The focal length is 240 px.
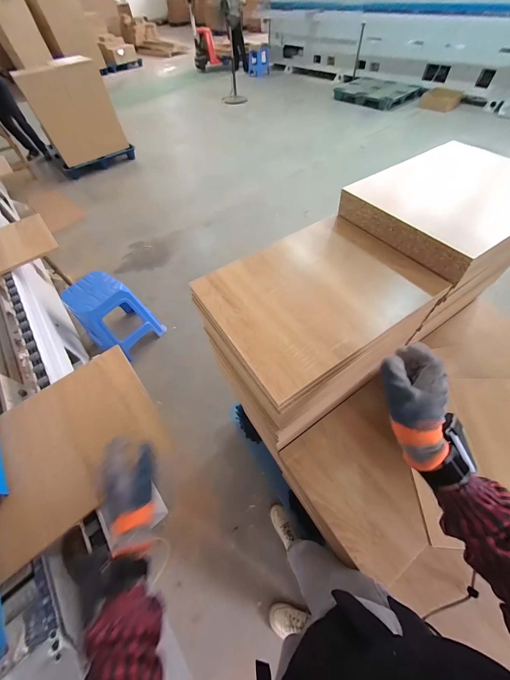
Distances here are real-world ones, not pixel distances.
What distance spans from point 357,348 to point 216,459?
122.9 centimetres

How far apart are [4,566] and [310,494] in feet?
1.919

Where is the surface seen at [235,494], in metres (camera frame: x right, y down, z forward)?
(-0.093, 0.737, 1.168)

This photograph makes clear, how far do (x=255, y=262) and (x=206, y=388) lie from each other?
53.20 inches

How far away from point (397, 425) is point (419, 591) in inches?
19.14

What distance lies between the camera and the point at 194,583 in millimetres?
994

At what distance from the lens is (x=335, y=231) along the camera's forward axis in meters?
0.601

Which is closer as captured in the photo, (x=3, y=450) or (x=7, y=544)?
(x=7, y=544)

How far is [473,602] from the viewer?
1.621 ft

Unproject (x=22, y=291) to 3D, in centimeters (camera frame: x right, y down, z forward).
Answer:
(-80.7, -16.7, 84.9)

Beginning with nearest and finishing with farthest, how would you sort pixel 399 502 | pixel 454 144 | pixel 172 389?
pixel 399 502
pixel 454 144
pixel 172 389

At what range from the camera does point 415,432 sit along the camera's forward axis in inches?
12.37

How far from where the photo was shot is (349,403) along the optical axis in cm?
70.5

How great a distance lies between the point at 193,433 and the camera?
1599 mm

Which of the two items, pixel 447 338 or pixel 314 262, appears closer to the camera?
pixel 314 262

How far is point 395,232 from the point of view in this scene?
53.3cm

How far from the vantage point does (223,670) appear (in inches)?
34.39

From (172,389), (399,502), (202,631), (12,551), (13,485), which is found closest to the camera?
(12,551)

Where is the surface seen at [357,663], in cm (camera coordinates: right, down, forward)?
(14.7, 46.3, 35.0)

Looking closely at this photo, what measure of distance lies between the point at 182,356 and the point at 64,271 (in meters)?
1.213

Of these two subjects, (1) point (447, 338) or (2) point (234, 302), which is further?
(1) point (447, 338)

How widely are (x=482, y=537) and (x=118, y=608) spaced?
17.63 inches

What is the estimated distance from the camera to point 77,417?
562mm
